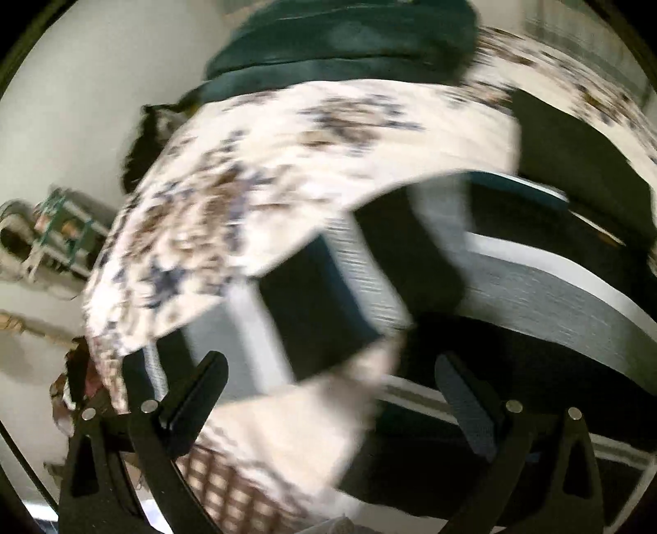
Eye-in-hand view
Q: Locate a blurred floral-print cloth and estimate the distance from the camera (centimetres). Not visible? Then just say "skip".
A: column 263, row 197, 32.2 cm
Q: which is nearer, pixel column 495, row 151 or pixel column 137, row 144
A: Pixel column 495, row 151.
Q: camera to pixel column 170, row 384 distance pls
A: 22.7 cm.
